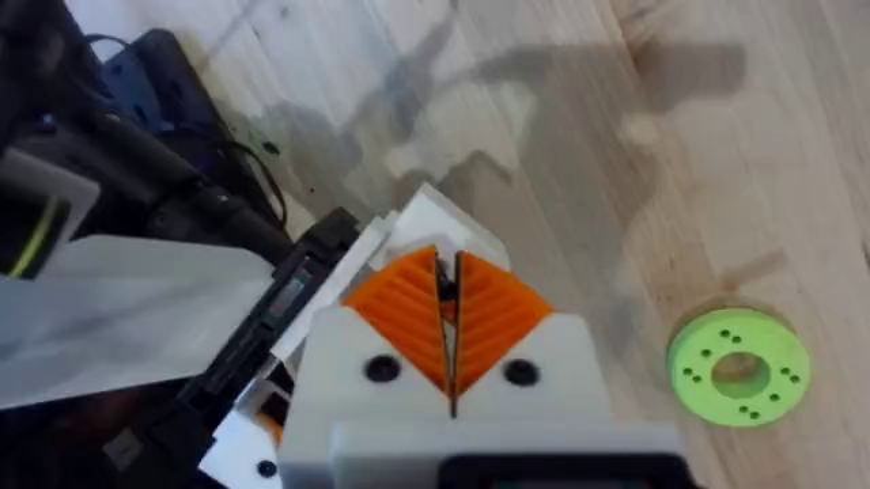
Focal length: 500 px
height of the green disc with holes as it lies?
2.1 cm

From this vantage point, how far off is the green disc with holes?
36.6 cm

